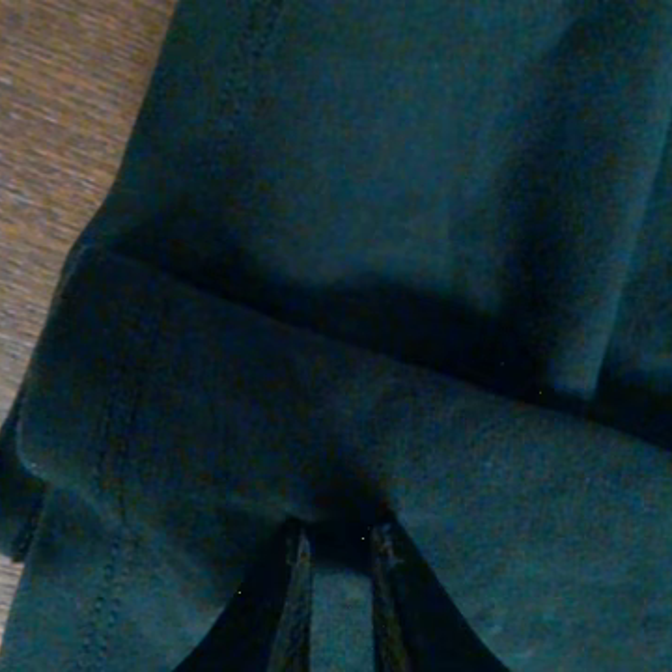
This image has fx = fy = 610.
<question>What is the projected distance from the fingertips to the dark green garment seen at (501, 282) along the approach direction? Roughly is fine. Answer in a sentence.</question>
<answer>The along-axis distance from the fingertips to the dark green garment works out to 3 cm.</answer>
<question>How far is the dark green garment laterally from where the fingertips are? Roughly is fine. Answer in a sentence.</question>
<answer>Centering the tool tip on the dark green garment calls for a sideways translation of 3 cm right.</answer>
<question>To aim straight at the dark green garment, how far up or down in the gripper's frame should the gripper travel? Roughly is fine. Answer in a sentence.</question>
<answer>The TCP, moving up or down in the tool frame to center on the dark green garment, needs to go 3 cm up.</answer>
